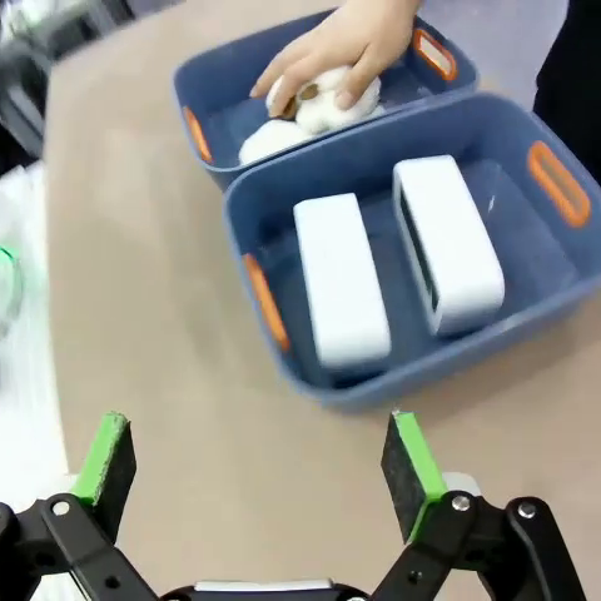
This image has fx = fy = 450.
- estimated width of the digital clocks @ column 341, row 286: 5 centimeters
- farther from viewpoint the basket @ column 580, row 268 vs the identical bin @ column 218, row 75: the identical bin
